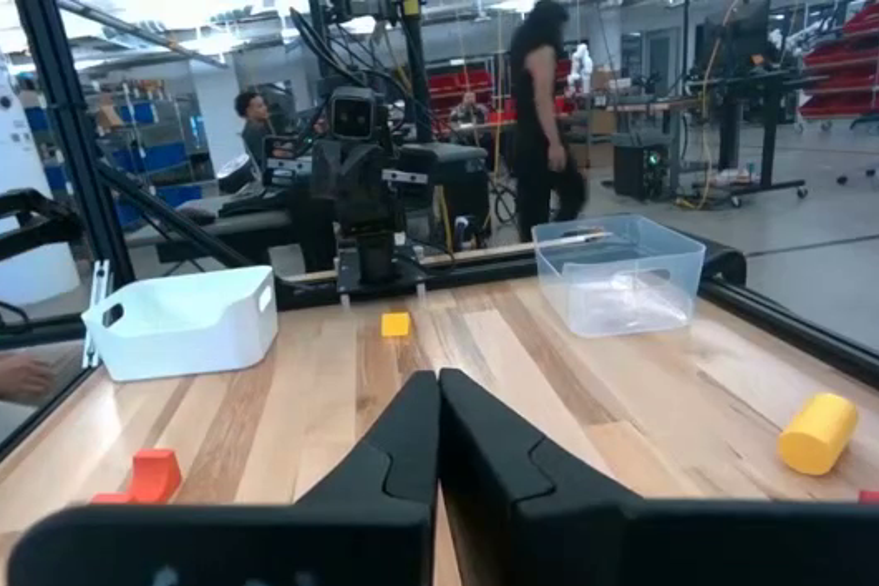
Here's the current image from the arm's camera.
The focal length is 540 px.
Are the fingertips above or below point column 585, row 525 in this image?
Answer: The fingertips appear above point column 585, row 525 in the image.
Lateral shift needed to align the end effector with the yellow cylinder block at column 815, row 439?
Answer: Should be 25.4 centimetres to the right.
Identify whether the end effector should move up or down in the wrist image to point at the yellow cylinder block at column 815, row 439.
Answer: Go down.
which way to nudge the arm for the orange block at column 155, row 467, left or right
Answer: Easy: left.
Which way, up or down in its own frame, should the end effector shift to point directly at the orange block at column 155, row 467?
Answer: Move down.
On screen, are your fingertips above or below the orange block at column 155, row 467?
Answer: The fingertips appear above the orange block at column 155, row 467 in the picture.
